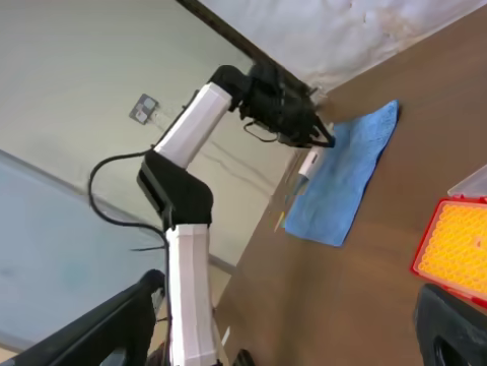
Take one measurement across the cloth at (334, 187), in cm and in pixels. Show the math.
Physical size ~ 30.5 cm
Edge pixels: (311, 239), (366, 115)
Apparent size = sqrt((366 - 311)**2 + (239 - 115)**2) = 136 px
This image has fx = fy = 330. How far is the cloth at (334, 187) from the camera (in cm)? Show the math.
Distance = focal length * physical size / apparent size = 330 * 30.5 / 136 = 74.0 cm
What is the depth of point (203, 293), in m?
0.492
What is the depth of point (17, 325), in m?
1.295
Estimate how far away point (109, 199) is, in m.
1.599
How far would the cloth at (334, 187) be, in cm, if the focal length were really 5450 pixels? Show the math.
Distance = focal length * physical size / apparent size = 5450 * 30.5 / 136 = 1222.2 cm
